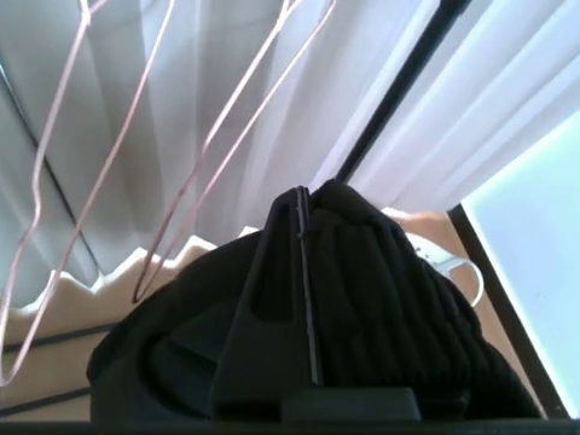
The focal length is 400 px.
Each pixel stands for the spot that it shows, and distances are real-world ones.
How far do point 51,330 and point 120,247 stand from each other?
32.2 centimetres

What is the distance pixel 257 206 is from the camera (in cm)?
127.6

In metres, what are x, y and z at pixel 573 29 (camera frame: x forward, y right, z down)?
(0.863, 0.619, -0.411)

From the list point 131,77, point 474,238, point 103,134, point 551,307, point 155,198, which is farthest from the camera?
point 474,238

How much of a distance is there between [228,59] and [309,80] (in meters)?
0.207

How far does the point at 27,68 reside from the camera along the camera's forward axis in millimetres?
547

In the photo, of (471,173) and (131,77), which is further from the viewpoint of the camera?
(471,173)

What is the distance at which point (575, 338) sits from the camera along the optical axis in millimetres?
1306

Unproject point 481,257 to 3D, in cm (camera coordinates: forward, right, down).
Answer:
(163.4, 79.0, 16.7)

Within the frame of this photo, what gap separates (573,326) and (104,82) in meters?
1.529

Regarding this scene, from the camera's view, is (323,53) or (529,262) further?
(529,262)

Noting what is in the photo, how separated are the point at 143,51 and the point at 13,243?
2.132ft

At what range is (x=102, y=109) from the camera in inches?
27.55

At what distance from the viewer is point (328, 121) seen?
36.51 inches

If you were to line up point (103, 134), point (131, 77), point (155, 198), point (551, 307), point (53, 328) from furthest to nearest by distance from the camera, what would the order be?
point (551, 307) > point (53, 328) > point (155, 198) > point (103, 134) > point (131, 77)

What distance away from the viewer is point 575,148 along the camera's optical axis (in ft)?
4.002

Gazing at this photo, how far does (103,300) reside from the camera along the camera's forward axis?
4.067 ft

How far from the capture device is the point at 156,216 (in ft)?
3.527

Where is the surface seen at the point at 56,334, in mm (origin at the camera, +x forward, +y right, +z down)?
(1155, -691, 346)

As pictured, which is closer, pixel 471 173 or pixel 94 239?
pixel 94 239

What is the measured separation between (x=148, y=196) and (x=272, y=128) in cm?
35.8

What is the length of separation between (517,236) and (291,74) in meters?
1.134

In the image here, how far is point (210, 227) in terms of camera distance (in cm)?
126.5
